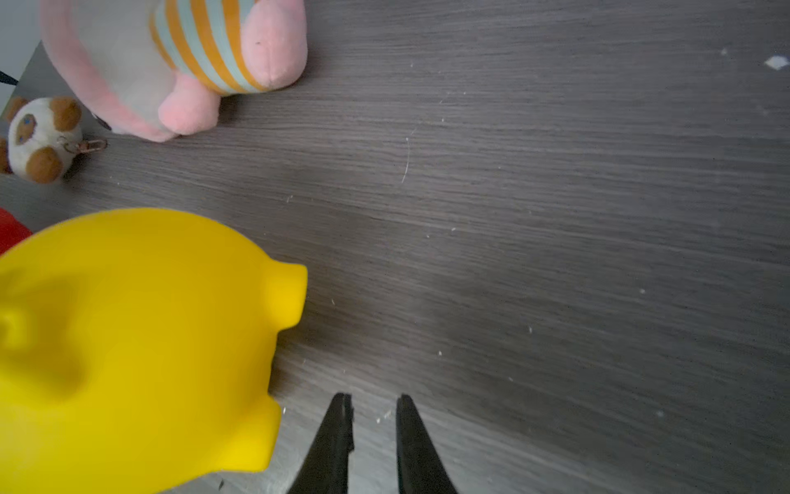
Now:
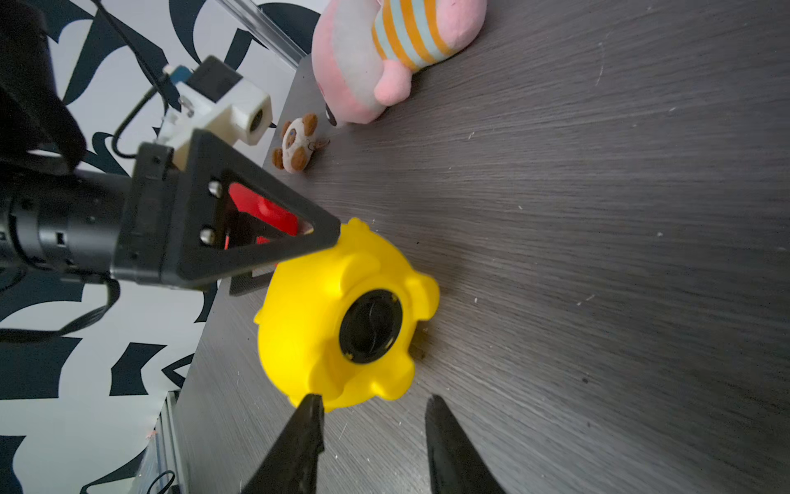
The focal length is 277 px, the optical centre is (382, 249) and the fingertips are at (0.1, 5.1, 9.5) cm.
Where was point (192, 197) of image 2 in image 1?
out of view
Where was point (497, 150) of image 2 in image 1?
[313, 225]
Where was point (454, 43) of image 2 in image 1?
[267, 83]
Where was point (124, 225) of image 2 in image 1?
out of view
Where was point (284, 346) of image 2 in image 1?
out of view
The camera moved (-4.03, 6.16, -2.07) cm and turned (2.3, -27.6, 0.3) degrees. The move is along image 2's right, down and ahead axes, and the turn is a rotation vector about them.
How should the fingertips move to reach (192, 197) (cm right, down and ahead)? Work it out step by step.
Match in image 1: out of view, so can't triangulate
Depth ~ 11.7 cm
Right of the camera ~ -8.0 cm
Down from the camera ~ -2.0 cm
From the fingertips = (right, down, depth) - fingertips = (-8.0, -2.0, 11.7) - (0.1, 5.1, 9.5) = (-8.1, -7.1, 2.2) cm
If I closed now, would that point be between the fingertips? no
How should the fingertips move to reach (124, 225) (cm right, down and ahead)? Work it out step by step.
Match in image 1: out of view, so can't triangulate
Depth ~ 11.6 cm
Right of the camera = (x - centre x) * depth / focal length = (124 - 382) * 11.6 / 277 = -10.8 cm
Down from the camera = (y - centre y) * depth / focal length = (225 - 249) * 11.6 / 277 = -1.0 cm
From the fingertips = (right, down, depth) - fingertips = (-10.8, -1.0, 11.6) - (0.1, 5.1, 9.5) = (-10.9, -6.1, 2.1) cm
If I closed now, would that point be between the fingertips? no
